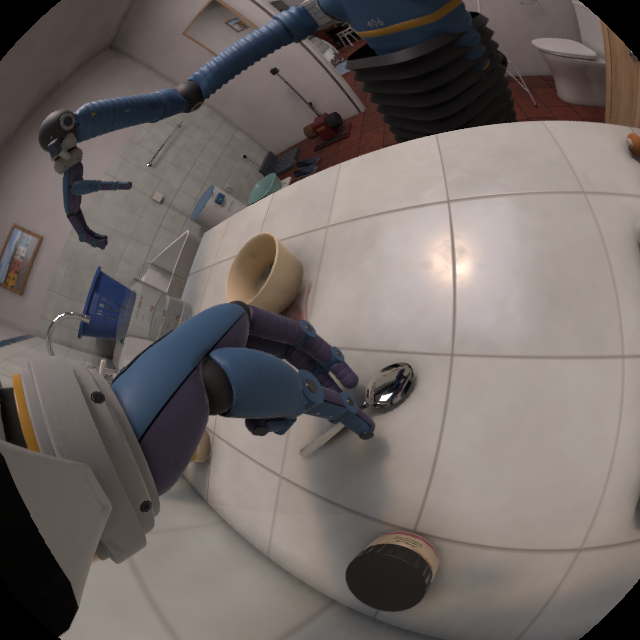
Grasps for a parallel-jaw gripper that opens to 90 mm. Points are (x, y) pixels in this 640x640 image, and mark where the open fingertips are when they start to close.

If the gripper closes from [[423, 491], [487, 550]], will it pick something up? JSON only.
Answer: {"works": false, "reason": "misses"}

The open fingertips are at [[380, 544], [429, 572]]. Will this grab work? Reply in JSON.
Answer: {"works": false, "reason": "too_narrow"}

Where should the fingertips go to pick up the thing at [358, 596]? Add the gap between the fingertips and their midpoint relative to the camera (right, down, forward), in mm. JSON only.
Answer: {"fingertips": [[356, 541], [443, 584]], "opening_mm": 86, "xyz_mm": [63, 195, 121]}

